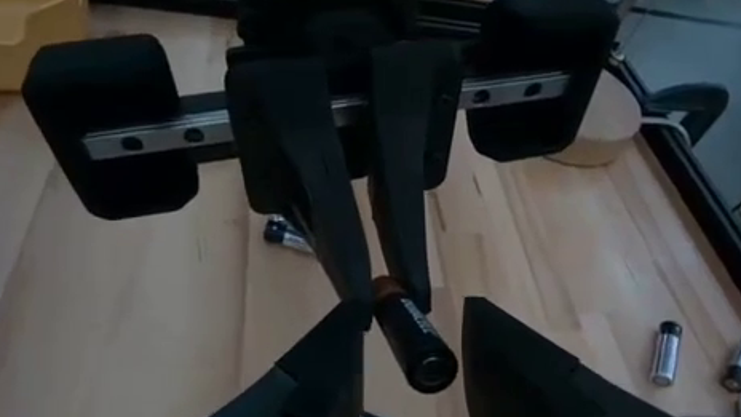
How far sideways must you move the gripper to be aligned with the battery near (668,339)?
0.207 metres right
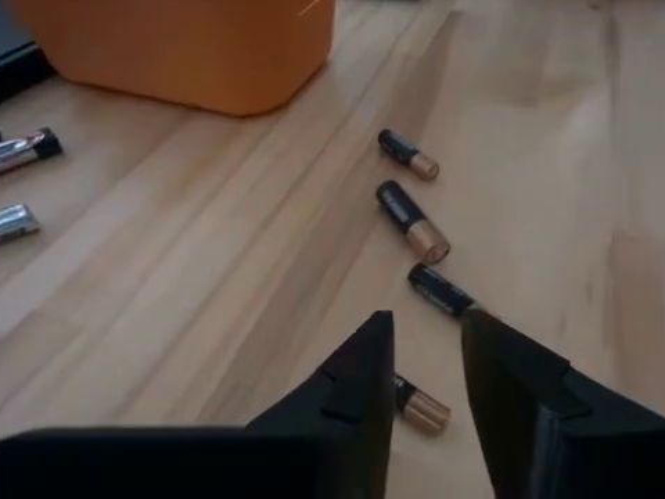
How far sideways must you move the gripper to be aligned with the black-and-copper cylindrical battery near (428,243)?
0.011 metres right
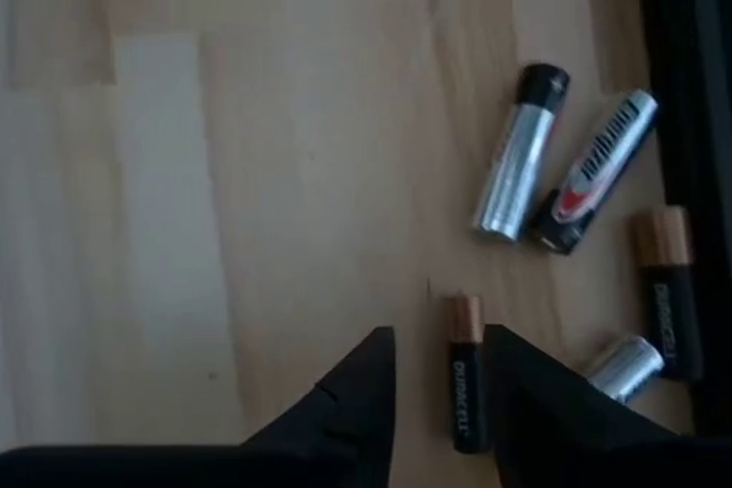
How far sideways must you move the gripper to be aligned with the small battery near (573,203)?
0.041 metres right
